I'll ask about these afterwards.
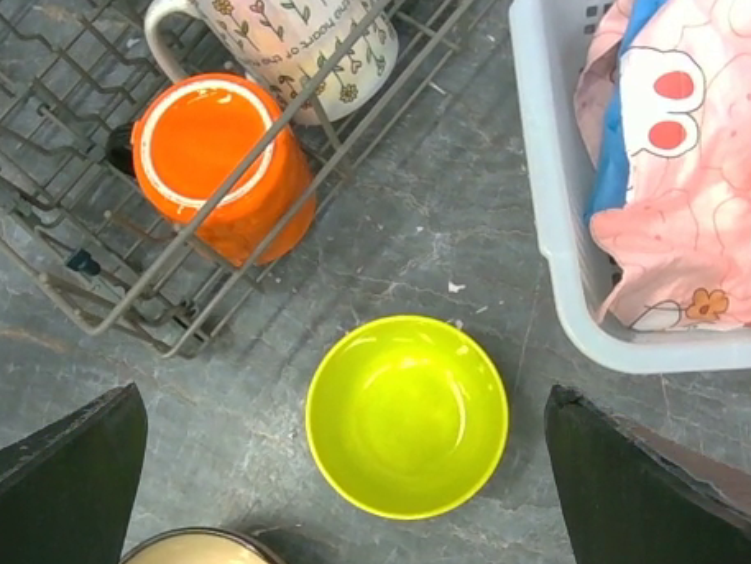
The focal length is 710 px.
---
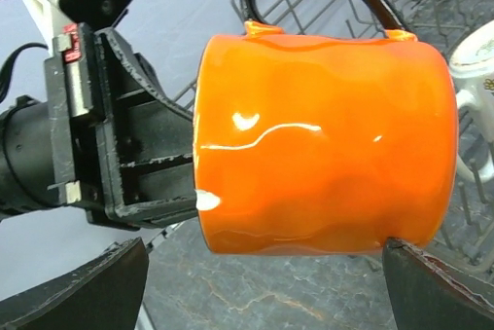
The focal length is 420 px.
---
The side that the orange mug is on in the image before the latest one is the left.
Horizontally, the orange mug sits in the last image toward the right.
